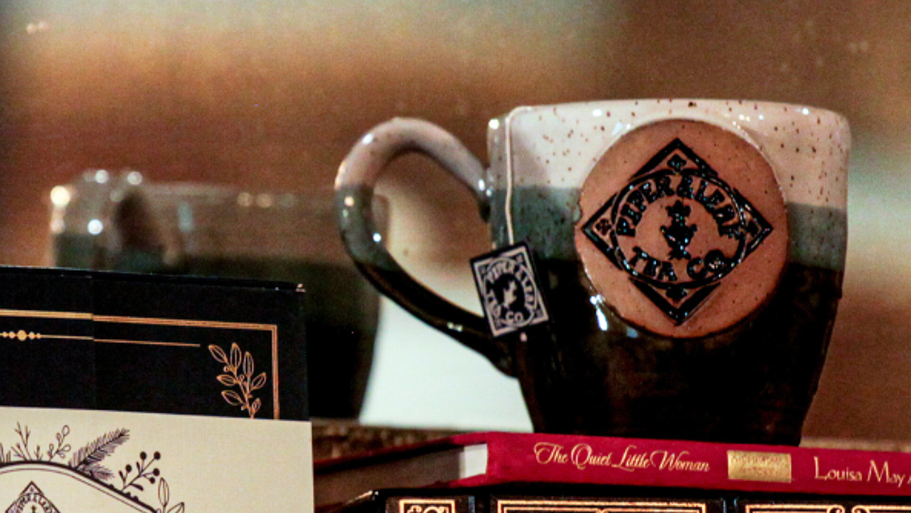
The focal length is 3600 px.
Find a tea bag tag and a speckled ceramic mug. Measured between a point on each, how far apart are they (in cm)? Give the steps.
Tea bag tag: pixel (509, 289), depth ≈ 104.6 cm
Speckled ceramic mug: pixel (639, 260), depth ≈ 102.6 cm
Gap across the image ≈ 3.6 cm
Depth gap = 104.6 - 102.6 = 2.0 cm
Straight-line distance = sqrt(gap across the image^2 + depth gap^2) = sqrt(3.6^2 + 2.0^2) = 4.1 cm
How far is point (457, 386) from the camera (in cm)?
120.9
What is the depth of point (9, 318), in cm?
94.0
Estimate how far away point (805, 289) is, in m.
1.035
